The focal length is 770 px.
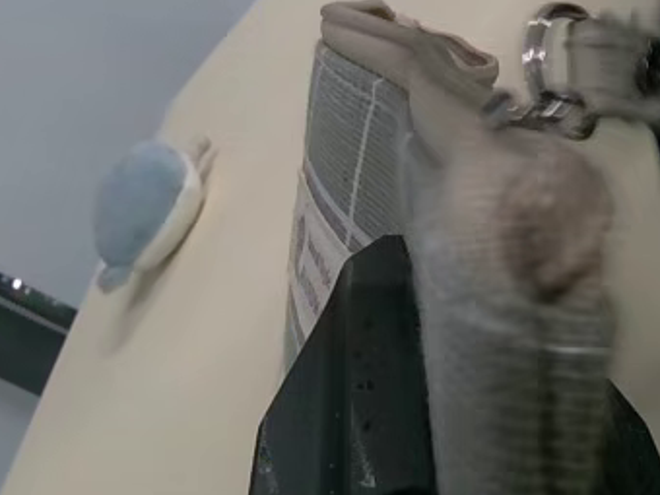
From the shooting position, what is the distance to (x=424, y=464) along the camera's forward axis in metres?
0.061

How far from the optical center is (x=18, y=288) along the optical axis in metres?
0.899

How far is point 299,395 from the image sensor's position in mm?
70

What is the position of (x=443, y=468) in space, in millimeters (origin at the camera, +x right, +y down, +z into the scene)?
(9, 17, 60)

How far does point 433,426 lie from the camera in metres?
0.061

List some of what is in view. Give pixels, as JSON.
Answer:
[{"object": "grey fabric", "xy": [507, 307]}]

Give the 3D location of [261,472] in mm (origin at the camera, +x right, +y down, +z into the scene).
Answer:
(-6, 19, 65)

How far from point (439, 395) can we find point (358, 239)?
0.068 m

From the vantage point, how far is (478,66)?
8.5 cm

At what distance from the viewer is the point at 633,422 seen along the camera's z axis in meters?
0.070

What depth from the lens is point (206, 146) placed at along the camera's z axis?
23.16 inches

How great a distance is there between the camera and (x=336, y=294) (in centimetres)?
7.7
